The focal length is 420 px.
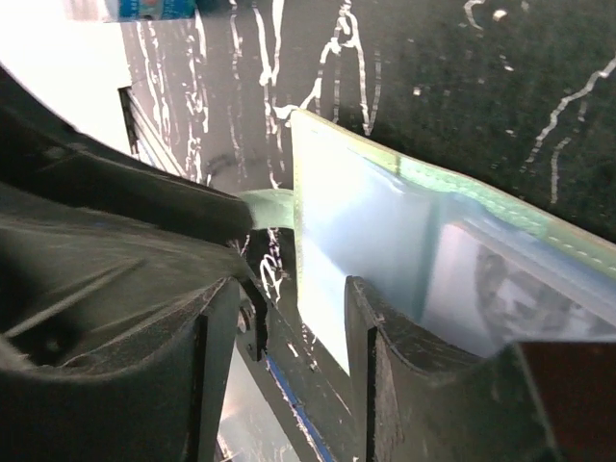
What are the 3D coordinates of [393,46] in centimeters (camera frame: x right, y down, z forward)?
(2.4, -5.2, 11.8)

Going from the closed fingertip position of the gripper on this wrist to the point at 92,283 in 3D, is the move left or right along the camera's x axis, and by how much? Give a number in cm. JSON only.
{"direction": "left", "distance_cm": 6.5}

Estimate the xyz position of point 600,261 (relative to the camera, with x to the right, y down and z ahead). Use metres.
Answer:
(0.056, 0.006, 0.079)

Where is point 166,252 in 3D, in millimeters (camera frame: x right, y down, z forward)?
(-47, 7, 139)

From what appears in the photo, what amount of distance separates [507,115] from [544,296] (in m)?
0.041

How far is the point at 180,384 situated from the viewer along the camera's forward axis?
83mm

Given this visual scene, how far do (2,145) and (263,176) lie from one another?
11.5 cm

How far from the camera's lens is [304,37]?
15.6 centimetres

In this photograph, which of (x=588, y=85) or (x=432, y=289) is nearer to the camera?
(x=588, y=85)

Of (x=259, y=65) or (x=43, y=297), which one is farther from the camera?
(x=259, y=65)

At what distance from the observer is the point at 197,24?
25.2 centimetres

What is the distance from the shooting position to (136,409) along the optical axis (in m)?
0.061

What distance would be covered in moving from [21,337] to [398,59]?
0.487ft

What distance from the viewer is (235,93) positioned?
0.229 m

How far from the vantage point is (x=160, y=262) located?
14.0 centimetres

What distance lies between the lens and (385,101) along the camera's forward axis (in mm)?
127

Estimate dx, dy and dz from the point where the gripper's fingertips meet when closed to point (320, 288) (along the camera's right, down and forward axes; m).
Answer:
(0.012, 0.006, 0.036)

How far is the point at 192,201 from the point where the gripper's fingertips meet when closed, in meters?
0.056

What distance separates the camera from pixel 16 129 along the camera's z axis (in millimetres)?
154

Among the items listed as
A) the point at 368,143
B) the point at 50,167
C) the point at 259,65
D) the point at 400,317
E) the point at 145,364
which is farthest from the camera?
the point at 259,65

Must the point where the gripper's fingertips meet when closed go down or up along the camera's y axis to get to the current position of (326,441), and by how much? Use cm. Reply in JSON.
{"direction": "down", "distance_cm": 11.2}

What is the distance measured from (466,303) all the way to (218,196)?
4.19 inches

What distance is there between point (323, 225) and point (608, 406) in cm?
13.7

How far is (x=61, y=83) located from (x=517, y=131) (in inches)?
21.71

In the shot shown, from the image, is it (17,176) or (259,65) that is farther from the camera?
(259,65)

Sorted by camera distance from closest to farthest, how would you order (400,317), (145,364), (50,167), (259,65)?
1. (145,364)
2. (400,317)
3. (50,167)
4. (259,65)

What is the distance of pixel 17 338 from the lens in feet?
0.448
